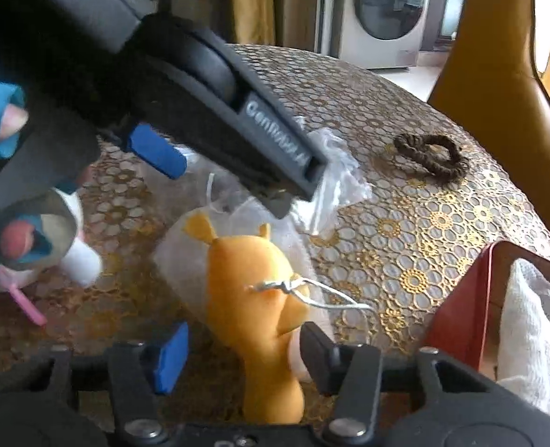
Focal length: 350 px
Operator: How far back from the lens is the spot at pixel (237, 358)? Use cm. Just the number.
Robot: 16.9
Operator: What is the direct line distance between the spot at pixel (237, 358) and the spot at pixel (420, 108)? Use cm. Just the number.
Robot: 34.3
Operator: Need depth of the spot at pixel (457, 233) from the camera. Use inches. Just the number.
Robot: 9.3
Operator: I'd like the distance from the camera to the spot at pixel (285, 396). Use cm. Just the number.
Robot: 13.4
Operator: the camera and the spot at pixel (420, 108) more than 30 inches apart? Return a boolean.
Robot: false
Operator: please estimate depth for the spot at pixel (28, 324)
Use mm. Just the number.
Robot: 169
